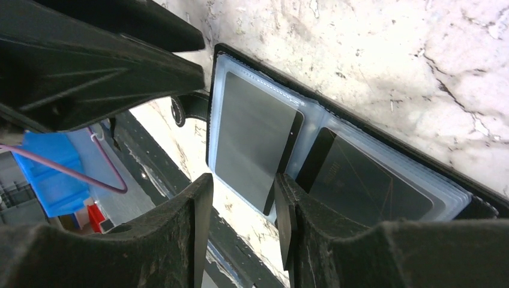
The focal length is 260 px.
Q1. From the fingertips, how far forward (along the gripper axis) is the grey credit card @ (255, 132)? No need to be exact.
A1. 2 cm

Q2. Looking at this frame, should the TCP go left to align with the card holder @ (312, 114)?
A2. no

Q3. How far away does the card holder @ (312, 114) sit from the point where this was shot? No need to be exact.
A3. 12 cm

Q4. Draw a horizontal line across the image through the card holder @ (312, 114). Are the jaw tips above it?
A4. no

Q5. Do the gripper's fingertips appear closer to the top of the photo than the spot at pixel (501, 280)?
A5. yes

